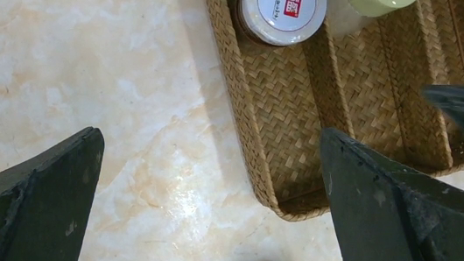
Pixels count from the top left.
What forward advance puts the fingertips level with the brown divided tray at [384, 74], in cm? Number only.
17.9
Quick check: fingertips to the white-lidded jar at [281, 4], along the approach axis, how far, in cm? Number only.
13.9
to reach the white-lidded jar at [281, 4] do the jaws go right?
yep
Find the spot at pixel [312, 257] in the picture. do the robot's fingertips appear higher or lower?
higher
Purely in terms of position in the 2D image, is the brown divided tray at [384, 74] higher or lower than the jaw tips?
higher
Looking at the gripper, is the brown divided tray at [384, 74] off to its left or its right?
right
